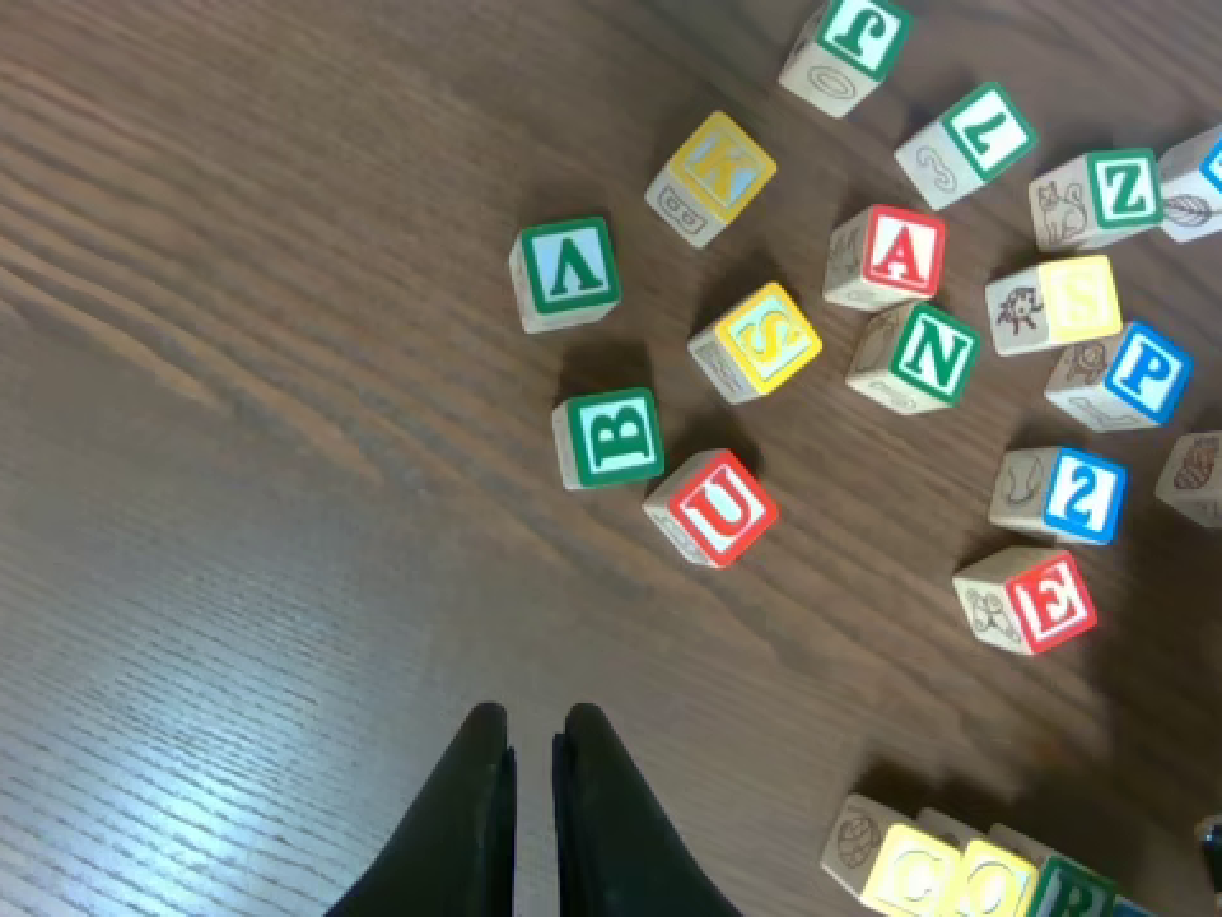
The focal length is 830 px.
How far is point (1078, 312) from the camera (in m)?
0.305
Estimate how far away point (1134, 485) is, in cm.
33.8
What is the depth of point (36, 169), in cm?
28.6
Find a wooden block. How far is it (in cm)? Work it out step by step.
Position in the image: (716, 174)
Endpoints: (670, 222), (748, 138)
Size in pixels = sqrt((748 - 670)**2 + (222 - 138)**2) = 115 px
True size ~ 3.9 cm
Depth = focal length * true size / size in pixels = 830 * 3.9 / 115 = 28.1 cm
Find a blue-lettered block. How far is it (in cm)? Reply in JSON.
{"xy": [1118, 383], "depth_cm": 30.5}
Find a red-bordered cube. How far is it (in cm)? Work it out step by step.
Position in the image: (887, 250)
Endpoints: (832, 252), (940, 265)
Size in pixels = sqrt((940 - 832)**2 + (265 - 252)**2) = 109 px
True size ~ 3.8 cm
Depth = focal length * true size / size in pixels = 830 * 3.8 / 109 = 28.9 cm
